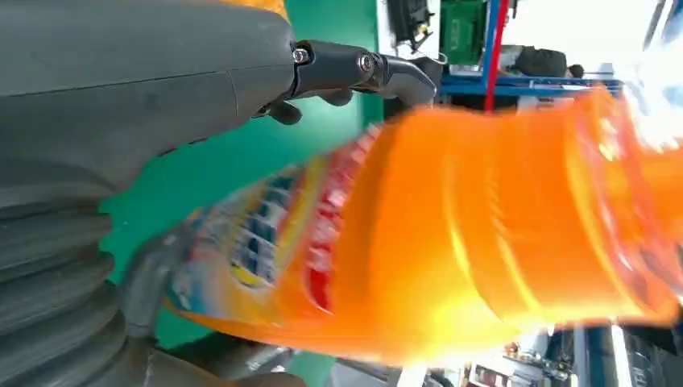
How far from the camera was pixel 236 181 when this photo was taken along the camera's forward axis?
46.3 cm

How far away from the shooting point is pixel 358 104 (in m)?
0.748

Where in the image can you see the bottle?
[483,226]

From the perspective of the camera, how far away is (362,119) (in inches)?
30.52
